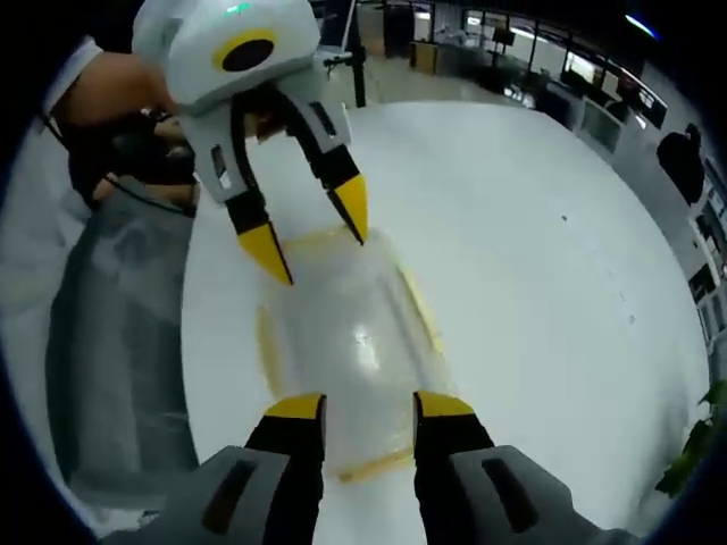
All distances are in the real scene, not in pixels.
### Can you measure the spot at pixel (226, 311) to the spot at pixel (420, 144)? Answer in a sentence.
Going straight from the spot at pixel (226, 311) to the spot at pixel (420, 144) covers 419 mm.

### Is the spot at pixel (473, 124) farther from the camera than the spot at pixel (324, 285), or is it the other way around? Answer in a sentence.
Of the spot at pixel (473, 124) and the spot at pixel (324, 285), the more distant from the viewpoint is the spot at pixel (473, 124).

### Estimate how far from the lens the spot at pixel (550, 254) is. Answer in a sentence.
In this image, the depth of the spot at pixel (550, 254) is roughly 259 mm.

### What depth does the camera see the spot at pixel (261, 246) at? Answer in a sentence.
Measured from the camera, the spot at pixel (261, 246) is 138 mm away.

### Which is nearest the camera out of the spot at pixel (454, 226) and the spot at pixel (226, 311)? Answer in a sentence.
Between the spot at pixel (454, 226) and the spot at pixel (226, 311), the one that comes first in depth is the spot at pixel (226, 311).

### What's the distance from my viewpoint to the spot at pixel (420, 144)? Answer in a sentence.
From the look of it, the spot at pixel (420, 144) is 393 mm from the camera.

